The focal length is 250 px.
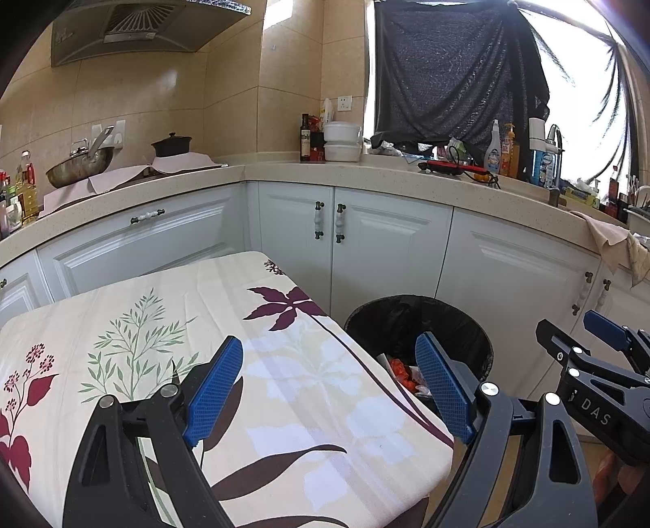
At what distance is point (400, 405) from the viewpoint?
20.6 centimetres

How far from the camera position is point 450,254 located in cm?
57.8

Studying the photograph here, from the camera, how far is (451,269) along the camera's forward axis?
1.934 ft

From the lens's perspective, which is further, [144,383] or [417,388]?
[417,388]

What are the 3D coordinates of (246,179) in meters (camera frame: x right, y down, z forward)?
(-0.309, -0.354, 0.862)

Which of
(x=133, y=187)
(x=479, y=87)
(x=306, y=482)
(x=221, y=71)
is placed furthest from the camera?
(x=221, y=71)

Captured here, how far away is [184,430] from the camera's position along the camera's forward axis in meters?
0.055

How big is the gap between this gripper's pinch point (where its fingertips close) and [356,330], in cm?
33.3

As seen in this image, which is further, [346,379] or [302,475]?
[346,379]

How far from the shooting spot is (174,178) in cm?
62.6

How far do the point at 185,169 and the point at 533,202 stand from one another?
3.248 ft

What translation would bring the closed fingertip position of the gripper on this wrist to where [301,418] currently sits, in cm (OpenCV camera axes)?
(-2.4, 9.6, 6.4)

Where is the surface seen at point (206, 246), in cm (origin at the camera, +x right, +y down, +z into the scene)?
(-44.5, -9.5, 82.9)

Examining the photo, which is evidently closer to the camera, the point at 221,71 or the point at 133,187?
the point at 133,187

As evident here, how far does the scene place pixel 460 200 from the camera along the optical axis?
49.1cm

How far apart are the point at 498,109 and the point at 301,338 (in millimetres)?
1249

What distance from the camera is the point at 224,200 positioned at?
831mm

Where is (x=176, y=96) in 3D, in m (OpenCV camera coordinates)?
(-0.810, -0.942, 0.888)

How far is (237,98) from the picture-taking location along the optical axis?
35.40 inches

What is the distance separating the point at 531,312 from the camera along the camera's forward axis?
48.0 centimetres

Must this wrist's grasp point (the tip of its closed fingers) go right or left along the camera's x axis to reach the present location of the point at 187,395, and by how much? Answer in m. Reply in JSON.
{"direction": "left", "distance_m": 0.048}

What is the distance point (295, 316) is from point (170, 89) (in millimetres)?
1391

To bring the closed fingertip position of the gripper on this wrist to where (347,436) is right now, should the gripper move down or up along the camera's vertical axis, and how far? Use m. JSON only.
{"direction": "down", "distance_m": 0.105}

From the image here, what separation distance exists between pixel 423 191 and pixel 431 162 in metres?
0.376

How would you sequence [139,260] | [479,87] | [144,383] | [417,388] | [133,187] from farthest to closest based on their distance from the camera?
[479,87]
[139,260]
[133,187]
[417,388]
[144,383]

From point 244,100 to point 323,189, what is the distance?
2.184 feet

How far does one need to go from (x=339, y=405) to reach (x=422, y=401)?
0.141 m
